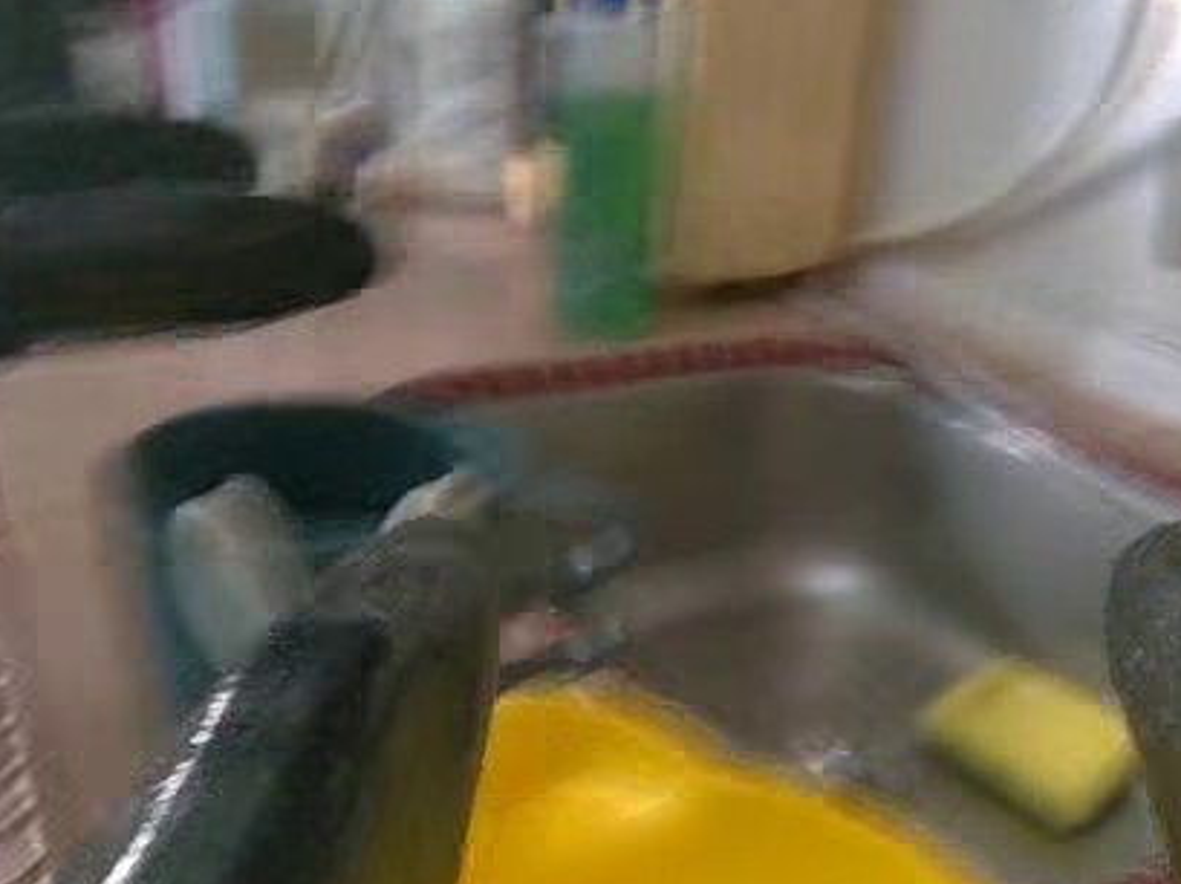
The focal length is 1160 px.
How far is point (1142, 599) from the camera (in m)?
0.10
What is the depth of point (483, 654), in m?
0.10
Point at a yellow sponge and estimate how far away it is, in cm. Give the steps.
Position in the image: (1014, 723)
Opposite edges: (960, 682), (1114, 795)
Span in the image = sqrt((1114 - 960)**2 + (795 - 682)**2) = 191 px
True span ~ 9.6 cm
Distance from the camera = focal length * true span / span in the image = 1160 * 9.6 / 191 = 58.3 cm
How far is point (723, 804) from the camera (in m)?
0.21
